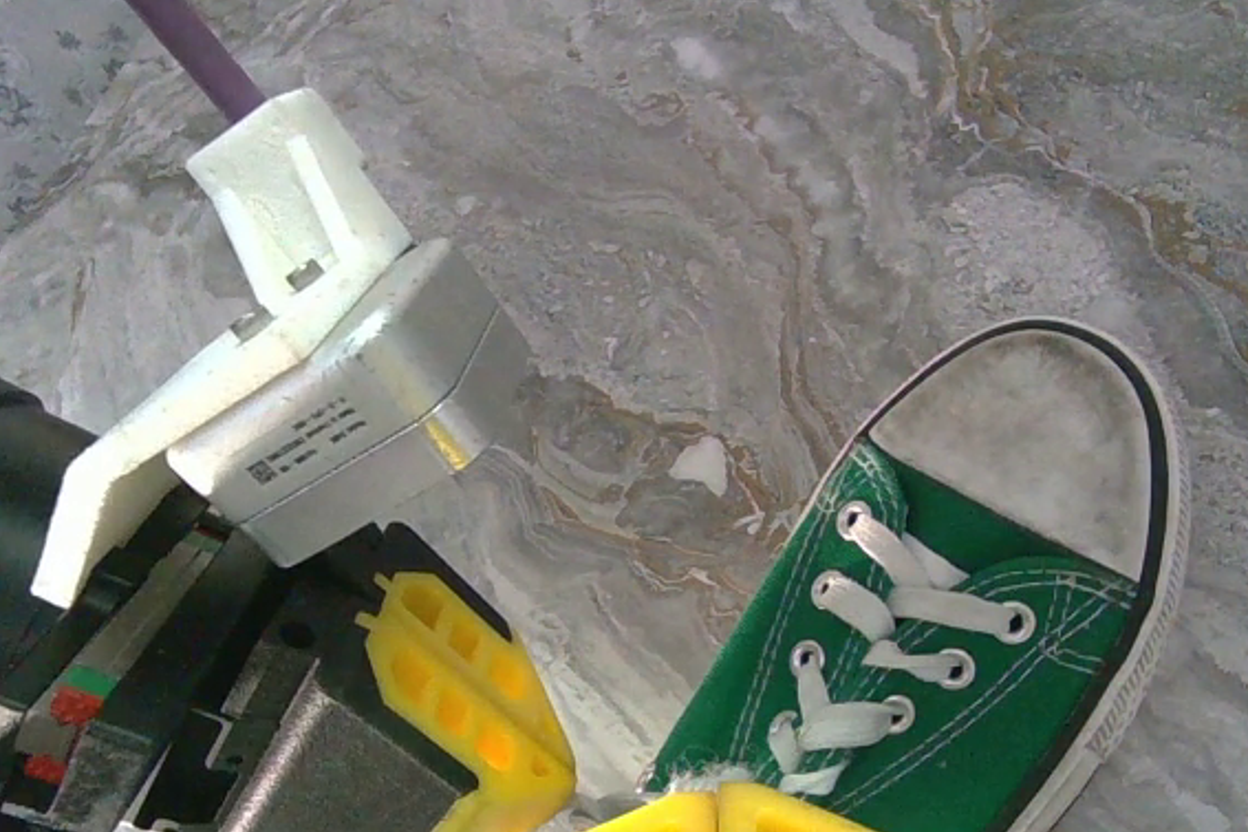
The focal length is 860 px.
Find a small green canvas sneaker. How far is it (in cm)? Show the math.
Location: (936, 665)
Edge pixels: (800, 517), (1131, 715)
Apparent span = √((1131 - 800)² + (715 - 517)²) = 386 px
Actual span ≈ 8.8 cm
Depth = focal length × actual span / apparent span = 860 × 8.8 / 386 = 19.6 cm
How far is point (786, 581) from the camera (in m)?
0.214
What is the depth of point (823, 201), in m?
0.296
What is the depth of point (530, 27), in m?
0.394
